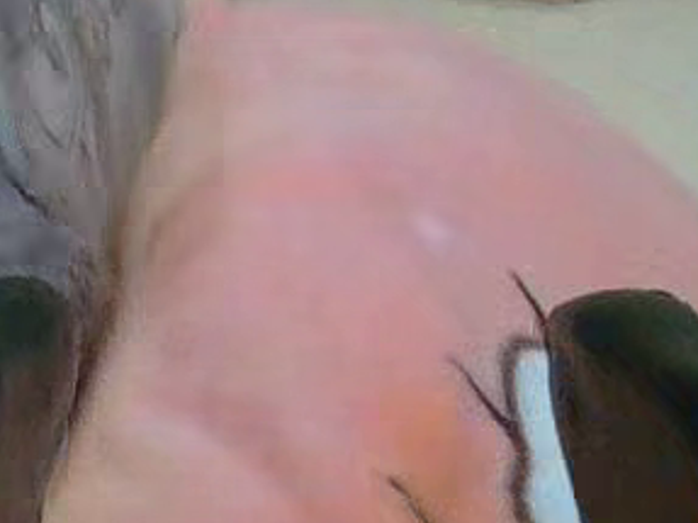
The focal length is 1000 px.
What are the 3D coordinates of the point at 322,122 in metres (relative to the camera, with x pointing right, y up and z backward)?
(-0.007, 0.034, -0.240)

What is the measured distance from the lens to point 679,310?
9.5cm

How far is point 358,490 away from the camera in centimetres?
13.0

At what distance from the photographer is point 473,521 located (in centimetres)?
12.7

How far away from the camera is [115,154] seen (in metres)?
0.23

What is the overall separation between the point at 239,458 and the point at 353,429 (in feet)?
0.06

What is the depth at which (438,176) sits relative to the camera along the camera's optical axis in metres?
0.22

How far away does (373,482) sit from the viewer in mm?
132

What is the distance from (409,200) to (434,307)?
0.04 meters

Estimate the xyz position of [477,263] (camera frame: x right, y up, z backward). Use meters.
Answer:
(0.024, 0.000, -0.191)

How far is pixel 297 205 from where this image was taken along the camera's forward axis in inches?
7.80

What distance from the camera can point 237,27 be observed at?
34.2 cm

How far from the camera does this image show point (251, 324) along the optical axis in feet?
0.53

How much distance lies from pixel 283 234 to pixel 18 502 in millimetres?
108

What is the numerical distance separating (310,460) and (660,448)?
0.196ft

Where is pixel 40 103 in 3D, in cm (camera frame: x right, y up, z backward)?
(-5.9, 3.0, -18.2)

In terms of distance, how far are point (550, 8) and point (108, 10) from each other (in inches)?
31.30
